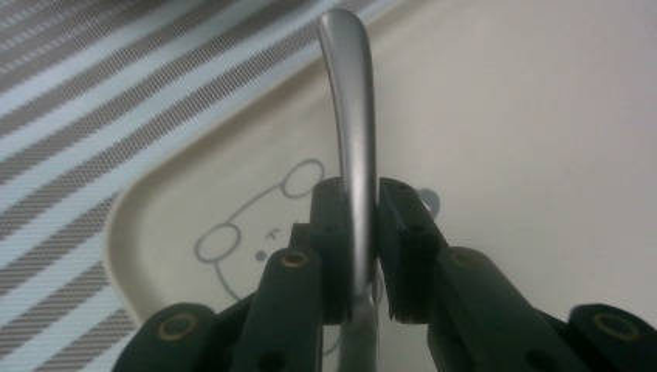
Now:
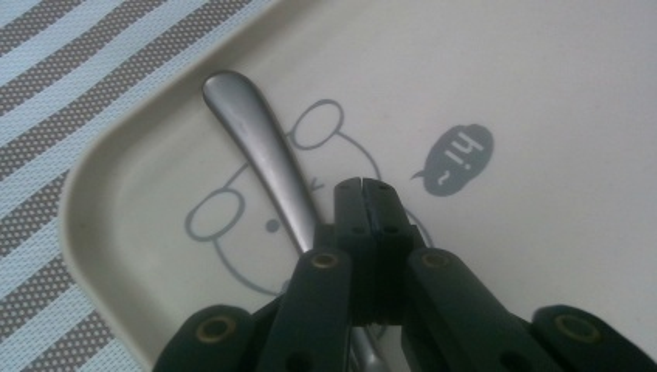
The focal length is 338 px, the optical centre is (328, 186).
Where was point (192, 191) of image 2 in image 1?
[202, 223]
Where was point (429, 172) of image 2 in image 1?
hidden
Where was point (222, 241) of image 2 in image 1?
[221, 264]
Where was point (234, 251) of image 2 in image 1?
[229, 273]
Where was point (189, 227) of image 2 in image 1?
[197, 251]
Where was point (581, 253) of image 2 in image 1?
hidden
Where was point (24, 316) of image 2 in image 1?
[68, 308]
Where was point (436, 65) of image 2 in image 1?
[400, 139]
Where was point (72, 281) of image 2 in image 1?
[105, 284]
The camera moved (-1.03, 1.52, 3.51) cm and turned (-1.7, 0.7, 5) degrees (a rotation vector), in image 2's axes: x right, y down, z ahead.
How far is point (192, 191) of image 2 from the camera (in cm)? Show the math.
In image 1: (202, 223)
Lens distortion: small
With the camera's turn undone = (202, 223) rotated by (1.7, -0.7, -5) degrees = (201, 224)
Disparity in y = 224 − 191 = 33 px
Pixels from centre = 224 − 186 = 38 px
Depth = (focal length × move down − pixels from centre × move ahead) ÷ disparity = (338 × 1.52 − 38 × 3.51) ÷ 33 = (513.76 − 133.38) ÷ 33 = 380.38 ÷ 33 = 11.5 cm
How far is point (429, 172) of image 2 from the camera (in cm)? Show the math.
In image 1: hidden, so can't triangulate
Estimated depth ≈ 11.9 cm
